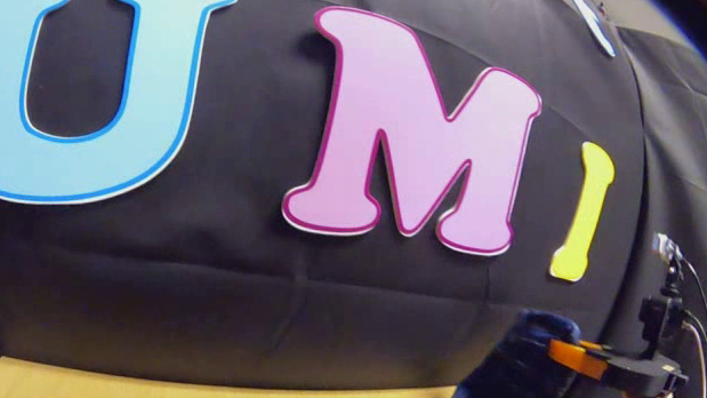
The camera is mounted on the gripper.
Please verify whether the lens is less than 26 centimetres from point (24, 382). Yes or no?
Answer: No.
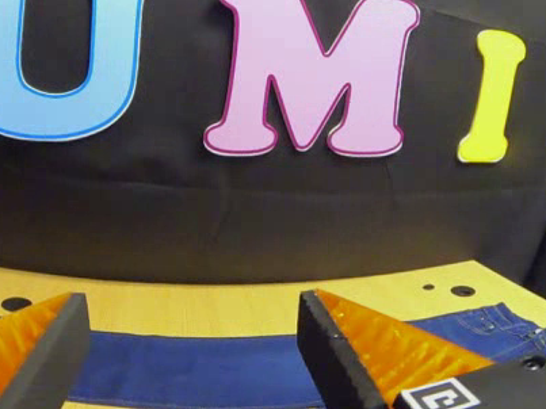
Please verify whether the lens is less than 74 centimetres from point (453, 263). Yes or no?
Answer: No.
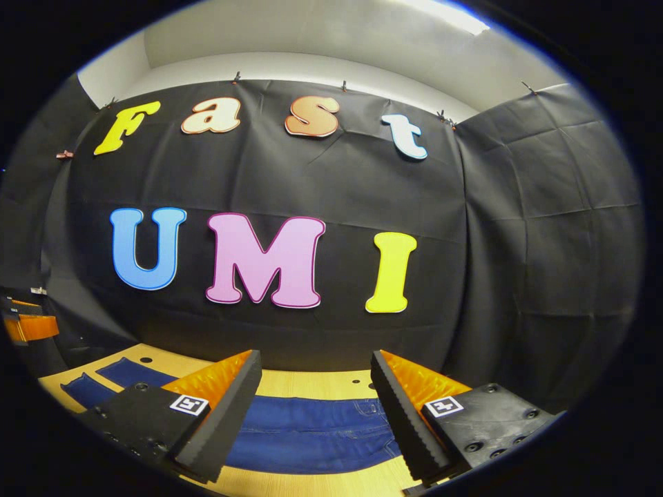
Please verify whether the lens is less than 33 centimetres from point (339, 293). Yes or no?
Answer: No.
